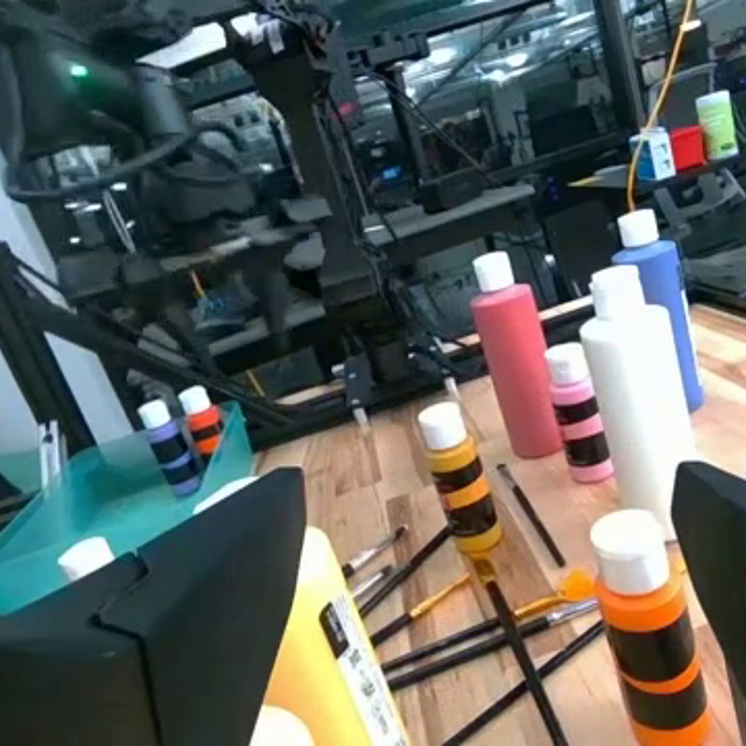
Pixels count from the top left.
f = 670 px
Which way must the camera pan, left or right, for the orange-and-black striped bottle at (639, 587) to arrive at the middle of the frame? right
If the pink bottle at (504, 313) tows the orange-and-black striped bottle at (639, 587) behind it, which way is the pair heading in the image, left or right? left
